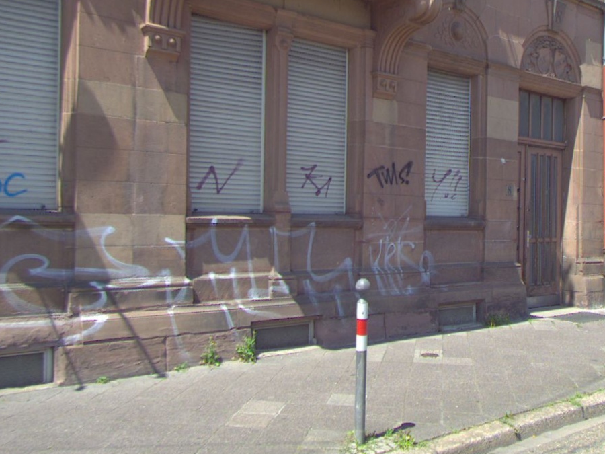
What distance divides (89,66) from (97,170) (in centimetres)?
87

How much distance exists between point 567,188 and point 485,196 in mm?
2274

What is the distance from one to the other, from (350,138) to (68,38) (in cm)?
319

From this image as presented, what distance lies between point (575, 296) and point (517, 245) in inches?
55.9

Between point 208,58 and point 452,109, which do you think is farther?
point 452,109

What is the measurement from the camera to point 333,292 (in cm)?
748

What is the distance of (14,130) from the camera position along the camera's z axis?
5991 millimetres

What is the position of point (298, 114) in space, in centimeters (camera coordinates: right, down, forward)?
(-3, -122, 756)

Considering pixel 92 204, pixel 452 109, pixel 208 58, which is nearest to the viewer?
pixel 92 204

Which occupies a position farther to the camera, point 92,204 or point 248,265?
point 248,265

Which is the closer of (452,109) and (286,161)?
(286,161)

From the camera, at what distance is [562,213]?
34.2 feet

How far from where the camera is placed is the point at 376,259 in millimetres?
7845

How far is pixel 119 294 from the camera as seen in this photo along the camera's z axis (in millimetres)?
6167

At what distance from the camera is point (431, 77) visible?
8.67 metres

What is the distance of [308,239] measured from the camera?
7379mm

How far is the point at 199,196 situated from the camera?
22.7ft

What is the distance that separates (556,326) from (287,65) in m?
4.70

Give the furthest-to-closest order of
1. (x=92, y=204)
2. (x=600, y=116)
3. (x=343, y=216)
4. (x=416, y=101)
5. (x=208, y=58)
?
(x=600, y=116)
(x=416, y=101)
(x=343, y=216)
(x=208, y=58)
(x=92, y=204)

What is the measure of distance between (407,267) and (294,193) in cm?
171

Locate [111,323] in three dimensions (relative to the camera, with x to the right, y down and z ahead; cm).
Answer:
(-163, 81, 607)

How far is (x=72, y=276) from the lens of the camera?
19.9ft

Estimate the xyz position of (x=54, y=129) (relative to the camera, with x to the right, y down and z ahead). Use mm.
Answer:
(-2153, -828, 6170)
